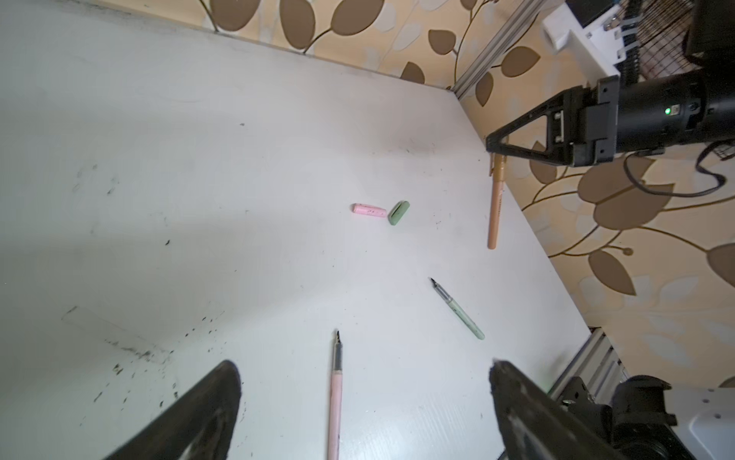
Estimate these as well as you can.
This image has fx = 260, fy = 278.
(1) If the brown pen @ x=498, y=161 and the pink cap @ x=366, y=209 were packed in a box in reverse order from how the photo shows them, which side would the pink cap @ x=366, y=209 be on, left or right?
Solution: Right.
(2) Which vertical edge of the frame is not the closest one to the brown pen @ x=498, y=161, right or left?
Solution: Left.
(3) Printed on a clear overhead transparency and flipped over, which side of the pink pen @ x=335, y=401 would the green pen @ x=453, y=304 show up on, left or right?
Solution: Left.
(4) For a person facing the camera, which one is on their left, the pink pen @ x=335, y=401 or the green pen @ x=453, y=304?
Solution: The green pen.
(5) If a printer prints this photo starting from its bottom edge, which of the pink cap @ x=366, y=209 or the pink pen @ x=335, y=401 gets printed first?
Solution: The pink pen.
